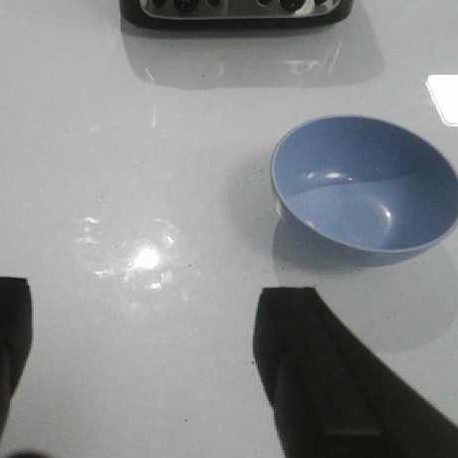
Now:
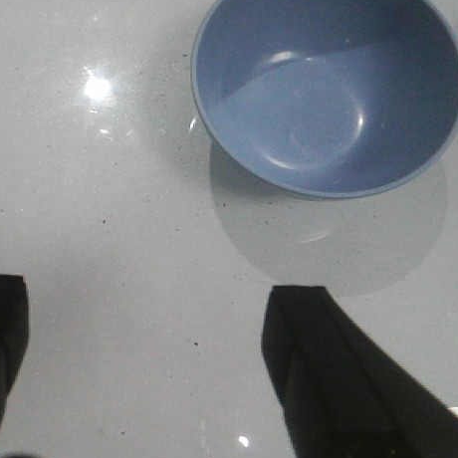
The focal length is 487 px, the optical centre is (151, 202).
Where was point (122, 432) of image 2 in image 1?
[186, 423]
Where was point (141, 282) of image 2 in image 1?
[214, 312]
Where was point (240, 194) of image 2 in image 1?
[295, 263]
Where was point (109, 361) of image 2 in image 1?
[182, 365]
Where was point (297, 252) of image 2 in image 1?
[338, 309]
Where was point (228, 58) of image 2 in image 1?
[292, 170]
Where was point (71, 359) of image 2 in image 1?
[152, 359]
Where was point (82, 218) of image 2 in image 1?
[173, 262]
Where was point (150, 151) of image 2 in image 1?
[229, 226]
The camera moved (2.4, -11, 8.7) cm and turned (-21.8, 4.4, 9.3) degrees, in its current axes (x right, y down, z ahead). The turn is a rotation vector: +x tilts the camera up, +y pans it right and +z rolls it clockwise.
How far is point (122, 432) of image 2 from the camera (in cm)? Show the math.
In image 1: (186, 423)
Lens distortion: small
Corrected for the turn = (186, 423) rotated by (21.8, -4.4, -9.3) degrees = (165, 220)
Shift in y = 220 - 432 = -212 px
Pixels from centre = 220 - 202 = 18 px
Depth = (focal length * move down - pixels from centre * move ahead) / shift = (487 * (-11) - 18 * 8.7) / (-212) = (-5357 - 156.6) / (-212) = -5513.6 / (-212) = 26.0 cm
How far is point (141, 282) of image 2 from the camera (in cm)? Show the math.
In image 1: (214, 312)
Lens distortion: small
Corrected for the turn = (214, 312) rotated by (21.8, -4.4, -9.3) degrees = (177, 116)
Shift in y = 116 - 282 = -166 px
Pixels from centre = 116 - 202 = -86 px
Depth = (focal length * move down - pixels from centre * move ahead) / shift = (487 * (-11) - (-86) * 8.7) / (-166) = (-5357 - (-748.2)) / (-166) = -4608.8 / (-166) = 27.8 cm
